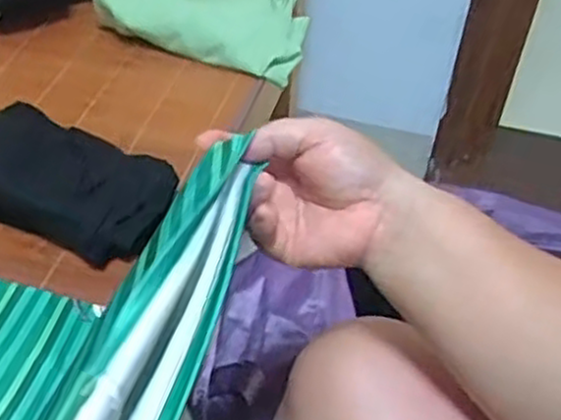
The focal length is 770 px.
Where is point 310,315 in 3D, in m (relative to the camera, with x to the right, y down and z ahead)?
(0.029, 0.103, 0.758)

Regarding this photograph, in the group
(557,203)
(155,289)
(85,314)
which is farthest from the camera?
(557,203)

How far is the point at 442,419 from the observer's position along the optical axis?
47.3 centimetres

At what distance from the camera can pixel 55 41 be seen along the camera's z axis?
839 millimetres

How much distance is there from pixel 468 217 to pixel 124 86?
0.435 metres

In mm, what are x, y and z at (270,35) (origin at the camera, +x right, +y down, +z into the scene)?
(-10, -183, 812)

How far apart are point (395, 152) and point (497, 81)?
38.3 centimetres

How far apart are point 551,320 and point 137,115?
0.447m

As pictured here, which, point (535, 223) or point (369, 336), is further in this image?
point (535, 223)

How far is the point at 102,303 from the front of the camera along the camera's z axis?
1.882ft

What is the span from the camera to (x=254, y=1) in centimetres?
81.9

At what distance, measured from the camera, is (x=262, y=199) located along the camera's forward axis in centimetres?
41.6

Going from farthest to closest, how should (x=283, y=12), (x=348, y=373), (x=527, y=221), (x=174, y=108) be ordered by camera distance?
(x=527, y=221) > (x=283, y=12) > (x=174, y=108) > (x=348, y=373)

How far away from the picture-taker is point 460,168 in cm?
127.0

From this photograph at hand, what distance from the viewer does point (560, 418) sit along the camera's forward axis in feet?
1.429

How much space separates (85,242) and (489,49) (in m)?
1.016

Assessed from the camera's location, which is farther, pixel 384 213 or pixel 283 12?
pixel 283 12

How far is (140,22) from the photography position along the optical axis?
0.811m

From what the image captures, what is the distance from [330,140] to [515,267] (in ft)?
0.408

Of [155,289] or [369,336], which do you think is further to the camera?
[369,336]

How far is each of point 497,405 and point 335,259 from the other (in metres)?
0.124

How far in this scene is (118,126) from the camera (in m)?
0.731

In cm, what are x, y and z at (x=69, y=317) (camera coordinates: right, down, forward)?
(-15.4, 7.9, 56.1)
